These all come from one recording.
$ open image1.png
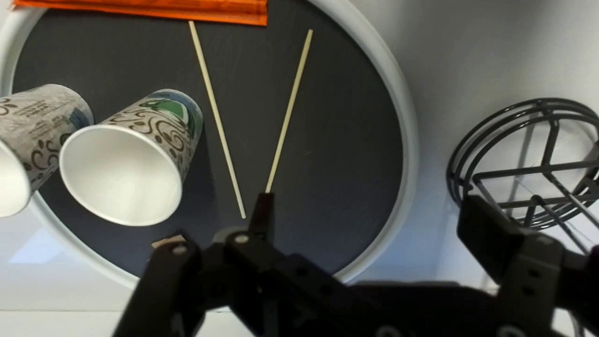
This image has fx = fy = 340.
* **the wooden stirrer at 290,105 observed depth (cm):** 34.1
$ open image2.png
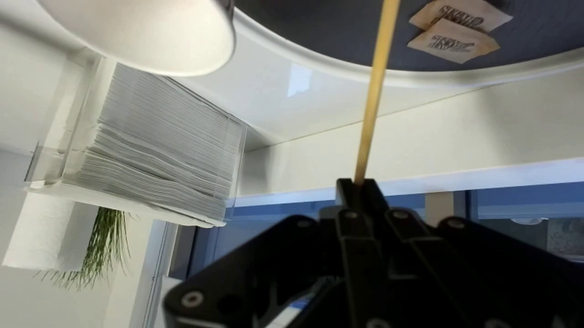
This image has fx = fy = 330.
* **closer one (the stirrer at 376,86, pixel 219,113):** stirrer at 376,86
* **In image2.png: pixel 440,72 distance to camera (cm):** 34.7
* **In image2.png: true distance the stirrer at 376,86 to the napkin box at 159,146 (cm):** 39.1
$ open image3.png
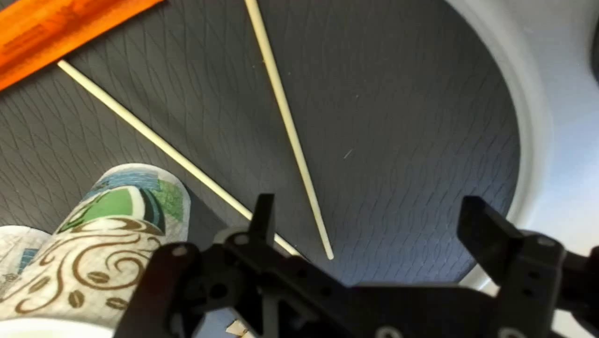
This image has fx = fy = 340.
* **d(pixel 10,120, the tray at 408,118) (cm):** 23.9
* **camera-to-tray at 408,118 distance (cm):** 21.6
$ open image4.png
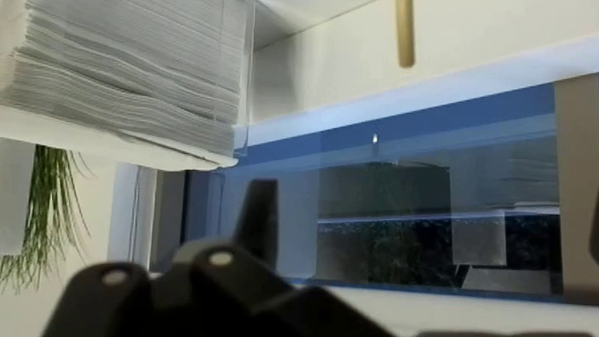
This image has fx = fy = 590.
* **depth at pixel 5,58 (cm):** 43.5
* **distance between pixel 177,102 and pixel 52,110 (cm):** 12.6
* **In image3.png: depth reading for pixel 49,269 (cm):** 14.8
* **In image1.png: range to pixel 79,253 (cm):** 45.0
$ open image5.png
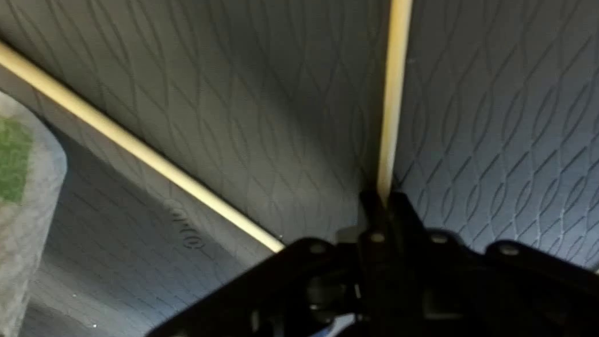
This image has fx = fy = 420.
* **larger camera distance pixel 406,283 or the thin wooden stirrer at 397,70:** thin wooden stirrer at 397,70
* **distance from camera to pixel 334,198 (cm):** 17.7
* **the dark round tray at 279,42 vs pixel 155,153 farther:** pixel 155,153
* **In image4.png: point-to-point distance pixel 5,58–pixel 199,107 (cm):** 18.8
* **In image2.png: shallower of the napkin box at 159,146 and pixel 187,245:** napkin box at 159,146
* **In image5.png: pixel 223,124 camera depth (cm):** 14.6
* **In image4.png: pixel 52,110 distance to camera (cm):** 45.9
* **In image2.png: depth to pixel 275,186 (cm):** 66.4
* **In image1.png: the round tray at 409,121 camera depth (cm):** 34.3
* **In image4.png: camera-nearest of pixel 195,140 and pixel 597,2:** pixel 597,2
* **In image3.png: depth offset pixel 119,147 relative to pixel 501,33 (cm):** 3.0
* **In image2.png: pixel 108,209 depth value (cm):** 75.4
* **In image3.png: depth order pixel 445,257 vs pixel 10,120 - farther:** pixel 445,257
